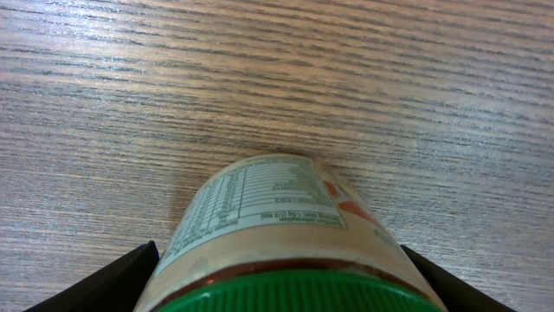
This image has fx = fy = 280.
pixel (505, 228) depth:
11 cm
pixel (48, 126) observed depth:
9 cm
farther one between pixel (443, 246) and pixel (302, 162):
pixel (443, 246)
